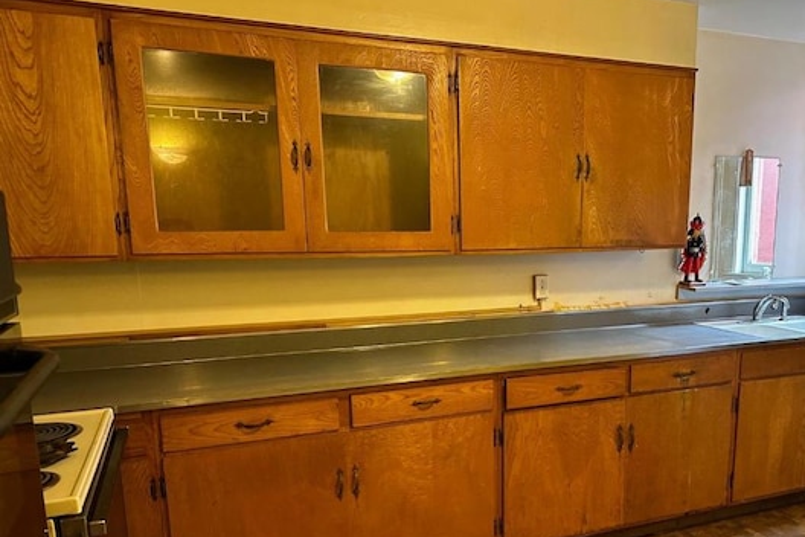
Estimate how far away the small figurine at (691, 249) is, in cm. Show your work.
Endpoints: (699, 215), (688, 283)
Physical span ~ 34.8 cm
Apparent span = sqrt((699 - 688)**2 + (283 - 215)**2) = 69 px
Focal length ~ 680 px
Depth = focal length * physical span / apparent span = 680 * 34.8 / 69 = 343.0 cm
